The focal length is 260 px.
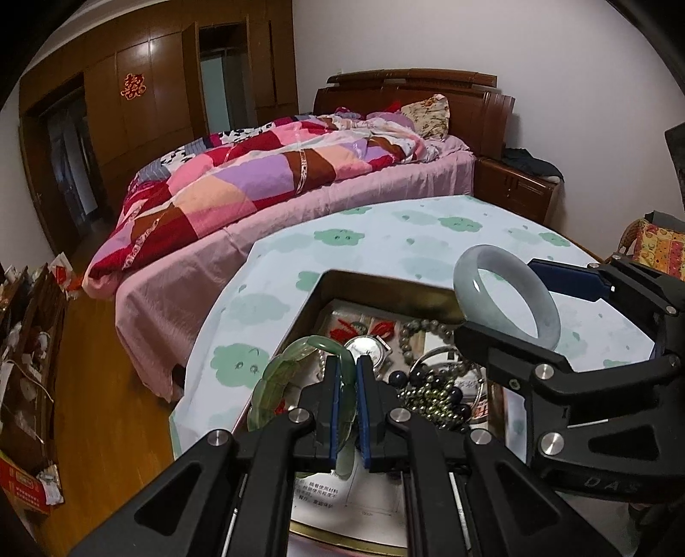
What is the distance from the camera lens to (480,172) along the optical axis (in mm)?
1360

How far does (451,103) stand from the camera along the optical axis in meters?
1.33

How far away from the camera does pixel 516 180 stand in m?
1.20

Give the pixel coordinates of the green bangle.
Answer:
(278, 381)

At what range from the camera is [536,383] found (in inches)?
2.56

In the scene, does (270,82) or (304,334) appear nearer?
(304,334)

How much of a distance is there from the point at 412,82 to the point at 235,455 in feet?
7.62

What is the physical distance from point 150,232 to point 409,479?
834 millimetres

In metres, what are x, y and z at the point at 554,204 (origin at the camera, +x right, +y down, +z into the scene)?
(1.324, -0.579, 1.206)

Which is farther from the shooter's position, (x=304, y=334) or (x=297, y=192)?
(x=297, y=192)

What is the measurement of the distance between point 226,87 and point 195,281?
12.169ft

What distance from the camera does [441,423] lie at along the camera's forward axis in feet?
0.48

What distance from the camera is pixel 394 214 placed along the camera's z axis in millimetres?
392

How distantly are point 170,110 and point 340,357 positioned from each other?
3288 millimetres

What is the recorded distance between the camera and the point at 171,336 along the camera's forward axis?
666 millimetres

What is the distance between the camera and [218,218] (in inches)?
27.39

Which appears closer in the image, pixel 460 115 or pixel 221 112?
pixel 460 115

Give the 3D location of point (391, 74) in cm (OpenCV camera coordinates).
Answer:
(38.1, -184.1, 160.2)
